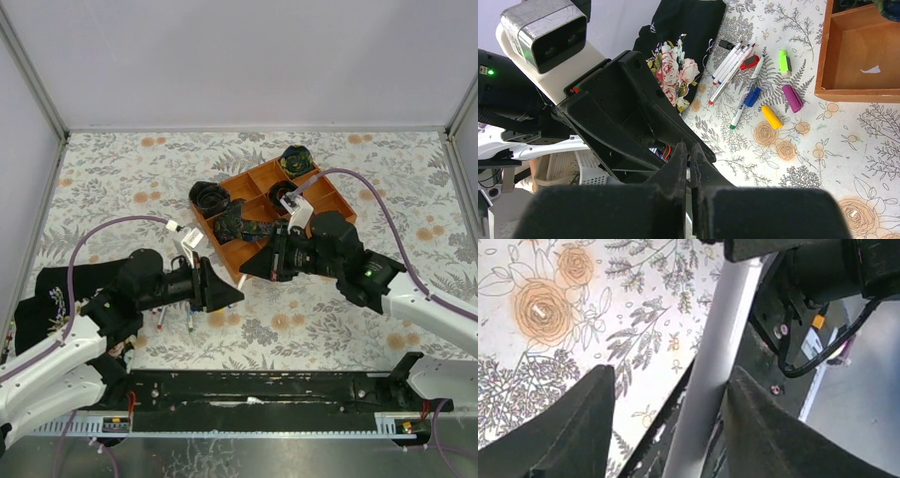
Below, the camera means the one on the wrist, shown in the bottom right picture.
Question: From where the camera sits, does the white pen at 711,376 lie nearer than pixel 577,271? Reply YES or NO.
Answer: YES

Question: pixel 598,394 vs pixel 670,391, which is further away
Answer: pixel 670,391

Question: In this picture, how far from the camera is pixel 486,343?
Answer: about 290 mm

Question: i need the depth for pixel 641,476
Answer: about 354 mm

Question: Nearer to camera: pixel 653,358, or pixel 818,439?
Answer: pixel 818,439

